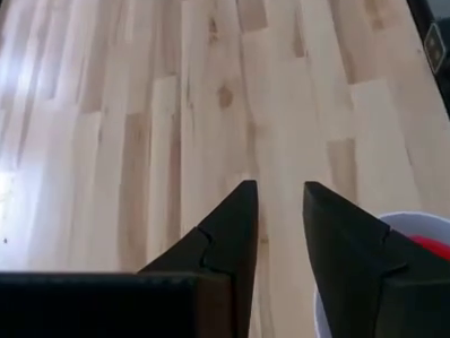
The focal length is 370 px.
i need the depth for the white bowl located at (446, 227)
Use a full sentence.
Judging by eye, the white bowl located at (446, 227) is 0.309 m from the camera.
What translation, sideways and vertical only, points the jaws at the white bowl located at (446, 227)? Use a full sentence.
The horizontal and vertical correction to target the white bowl located at (446, 227) is 0.160 m to the right and 0.122 m down.
